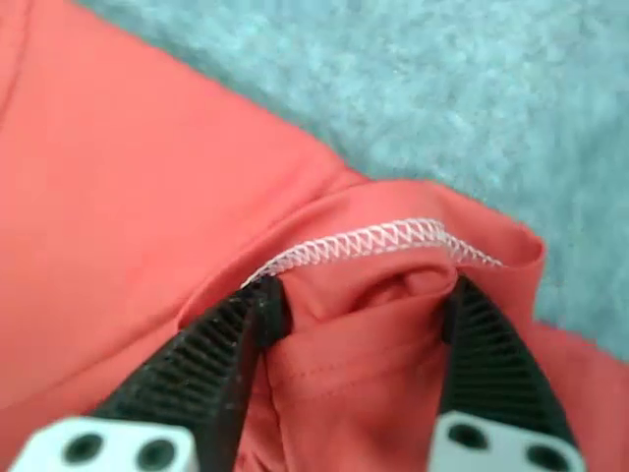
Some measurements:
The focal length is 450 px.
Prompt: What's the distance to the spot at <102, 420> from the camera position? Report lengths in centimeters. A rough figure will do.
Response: Roughly 8 centimeters

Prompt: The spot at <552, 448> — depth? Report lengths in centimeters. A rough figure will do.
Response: Roughly 7 centimeters

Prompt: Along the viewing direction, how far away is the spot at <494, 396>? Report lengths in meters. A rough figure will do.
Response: Roughly 0.08 meters

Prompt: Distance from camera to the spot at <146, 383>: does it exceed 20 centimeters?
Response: No

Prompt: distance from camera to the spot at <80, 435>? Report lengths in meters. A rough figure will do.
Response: Roughly 0.07 meters

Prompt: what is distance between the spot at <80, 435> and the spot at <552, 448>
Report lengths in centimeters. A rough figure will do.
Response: Roughly 8 centimeters

